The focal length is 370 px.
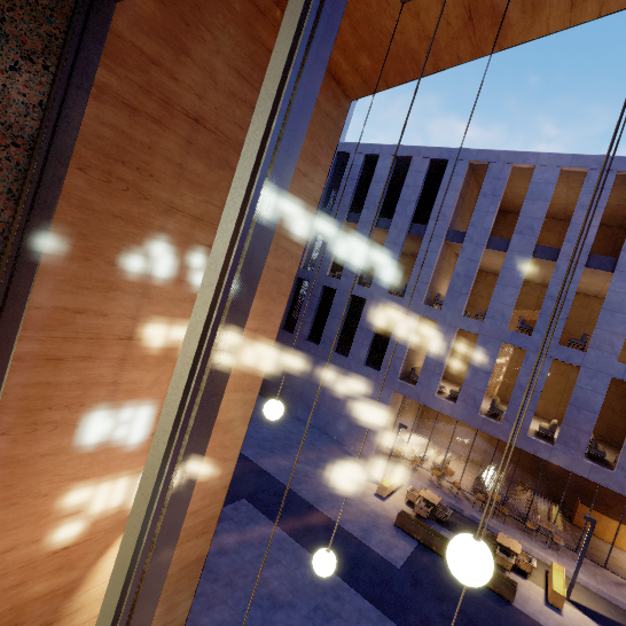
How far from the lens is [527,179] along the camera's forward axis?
57.2 feet

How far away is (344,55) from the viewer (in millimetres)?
3975

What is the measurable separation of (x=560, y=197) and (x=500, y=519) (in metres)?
15.9

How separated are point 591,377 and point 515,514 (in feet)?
25.3

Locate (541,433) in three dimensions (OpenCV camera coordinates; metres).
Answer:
(10.32, 5.43, 16.28)

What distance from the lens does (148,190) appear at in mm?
3060

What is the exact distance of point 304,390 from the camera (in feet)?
70.1

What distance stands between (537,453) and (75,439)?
1669 centimetres

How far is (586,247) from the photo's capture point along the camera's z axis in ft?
47.7

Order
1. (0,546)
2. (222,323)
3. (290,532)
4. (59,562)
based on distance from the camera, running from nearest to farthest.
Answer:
(222,323)
(0,546)
(59,562)
(290,532)

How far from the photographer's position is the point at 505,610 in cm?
1109

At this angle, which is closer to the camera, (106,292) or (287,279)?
(106,292)

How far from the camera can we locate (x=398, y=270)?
26.4 meters

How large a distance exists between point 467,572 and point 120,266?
10.1 ft

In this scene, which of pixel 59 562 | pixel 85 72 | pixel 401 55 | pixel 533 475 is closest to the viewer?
pixel 85 72

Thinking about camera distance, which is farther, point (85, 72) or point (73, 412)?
point (73, 412)

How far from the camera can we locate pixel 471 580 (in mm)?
1562

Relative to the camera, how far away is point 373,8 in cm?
338

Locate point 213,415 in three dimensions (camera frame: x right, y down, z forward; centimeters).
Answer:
(-38, 40, 146)

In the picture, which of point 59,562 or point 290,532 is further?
point 290,532

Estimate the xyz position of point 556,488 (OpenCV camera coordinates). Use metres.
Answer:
(13.38, 9.62, 19.89)

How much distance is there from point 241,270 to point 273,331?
357cm

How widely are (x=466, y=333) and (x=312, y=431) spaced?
1162cm
